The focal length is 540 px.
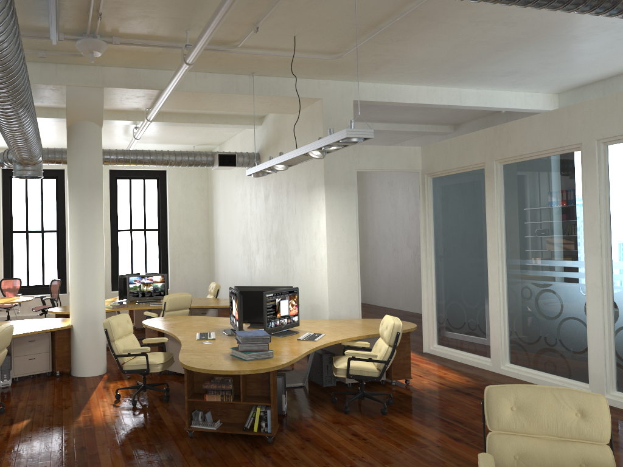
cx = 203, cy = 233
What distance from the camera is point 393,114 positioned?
1099cm

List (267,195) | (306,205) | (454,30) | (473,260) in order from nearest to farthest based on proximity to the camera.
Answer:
1. (454,30)
2. (473,260)
3. (306,205)
4. (267,195)

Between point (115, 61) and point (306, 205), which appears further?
point (306, 205)

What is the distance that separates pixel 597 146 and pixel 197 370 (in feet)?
16.8

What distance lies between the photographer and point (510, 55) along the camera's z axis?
7.61 m

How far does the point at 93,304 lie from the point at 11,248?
7193 mm

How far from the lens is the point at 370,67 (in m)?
8.01

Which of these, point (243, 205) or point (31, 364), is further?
point (243, 205)

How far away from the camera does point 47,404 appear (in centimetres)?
645

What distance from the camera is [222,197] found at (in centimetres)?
1384

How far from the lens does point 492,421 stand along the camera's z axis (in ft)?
10.3

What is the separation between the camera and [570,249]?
6.46 meters

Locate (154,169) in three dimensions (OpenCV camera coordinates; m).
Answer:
(-1.36, -1.76, 14.83)

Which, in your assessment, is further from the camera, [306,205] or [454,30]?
[306,205]

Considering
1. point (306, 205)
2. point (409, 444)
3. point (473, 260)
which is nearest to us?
point (409, 444)

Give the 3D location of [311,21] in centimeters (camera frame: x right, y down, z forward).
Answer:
(125, -247, 627)

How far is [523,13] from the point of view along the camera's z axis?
617 cm

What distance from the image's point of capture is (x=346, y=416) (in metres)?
5.78

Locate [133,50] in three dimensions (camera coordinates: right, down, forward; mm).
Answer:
(-919, -2401, 7063)

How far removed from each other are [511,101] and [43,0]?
8.06 metres

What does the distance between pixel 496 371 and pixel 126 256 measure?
1664cm

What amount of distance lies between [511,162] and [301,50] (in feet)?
10.5

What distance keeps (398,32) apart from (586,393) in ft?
16.4
